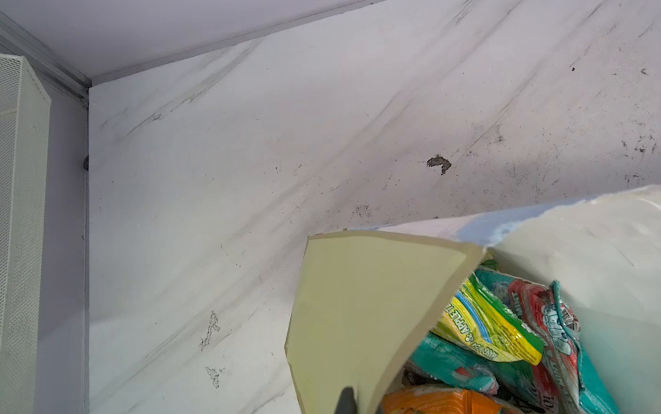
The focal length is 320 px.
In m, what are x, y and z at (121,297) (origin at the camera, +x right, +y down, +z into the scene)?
(-0.293, 0.122, 0.473)

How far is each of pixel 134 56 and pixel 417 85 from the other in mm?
481

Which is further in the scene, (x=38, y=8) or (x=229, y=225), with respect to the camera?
(x=38, y=8)

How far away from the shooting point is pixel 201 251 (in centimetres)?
46.7

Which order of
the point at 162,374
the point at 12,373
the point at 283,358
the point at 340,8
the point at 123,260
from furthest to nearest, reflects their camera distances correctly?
the point at 340,8 > the point at 123,260 > the point at 162,374 > the point at 283,358 > the point at 12,373

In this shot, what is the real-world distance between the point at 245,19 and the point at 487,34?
1.260 feet

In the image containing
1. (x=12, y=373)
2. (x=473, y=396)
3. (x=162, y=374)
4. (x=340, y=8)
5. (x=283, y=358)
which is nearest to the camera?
(x=473, y=396)

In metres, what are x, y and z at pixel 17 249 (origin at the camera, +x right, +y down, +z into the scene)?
(-0.270, 0.036, 0.302)

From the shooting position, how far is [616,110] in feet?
1.305

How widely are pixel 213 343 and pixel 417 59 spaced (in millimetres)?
474

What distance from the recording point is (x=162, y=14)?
1.741 ft

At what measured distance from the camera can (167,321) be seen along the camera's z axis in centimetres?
44.9

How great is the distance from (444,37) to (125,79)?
52.5 cm

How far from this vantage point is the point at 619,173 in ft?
1.234

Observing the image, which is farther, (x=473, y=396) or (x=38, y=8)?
(x=38, y=8)

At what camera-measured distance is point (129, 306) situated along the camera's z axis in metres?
0.467

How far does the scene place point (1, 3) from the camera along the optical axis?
1.613 feet

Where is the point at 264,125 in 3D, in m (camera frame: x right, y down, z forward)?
(-0.098, -0.114, 0.501)

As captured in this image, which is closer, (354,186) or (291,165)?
(354,186)

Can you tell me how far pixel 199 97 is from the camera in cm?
53.9

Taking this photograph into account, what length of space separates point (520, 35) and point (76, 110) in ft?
2.340

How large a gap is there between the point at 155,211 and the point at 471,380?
47.3 centimetres

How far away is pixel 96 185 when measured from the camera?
21.02 inches
